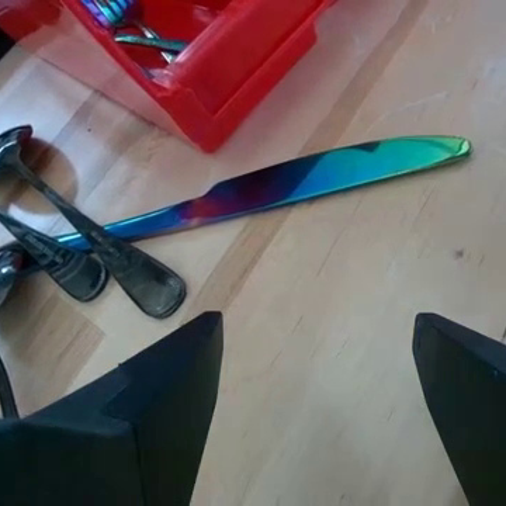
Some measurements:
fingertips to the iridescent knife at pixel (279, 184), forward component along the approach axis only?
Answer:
9.2 centimetres.
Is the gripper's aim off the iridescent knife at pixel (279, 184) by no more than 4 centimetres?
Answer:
Yes.
